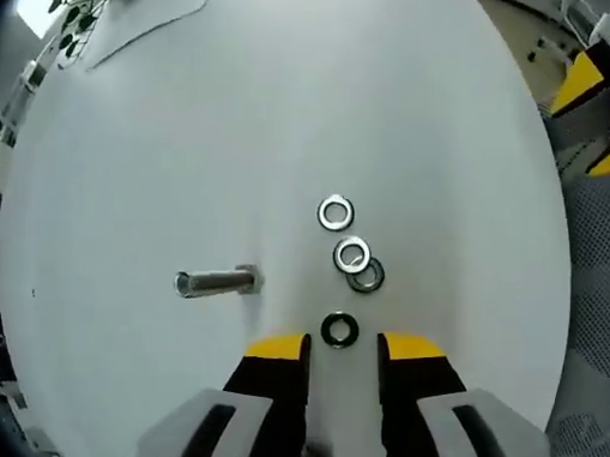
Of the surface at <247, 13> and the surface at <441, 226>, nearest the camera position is the surface at <441, 226>.
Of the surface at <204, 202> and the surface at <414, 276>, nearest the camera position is the surface at <414, 276>.
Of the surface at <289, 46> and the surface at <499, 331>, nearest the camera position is the surface at <499, 331>.
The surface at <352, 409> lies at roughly 5 inches from the camera.
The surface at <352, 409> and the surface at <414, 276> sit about 3 inches from each other.
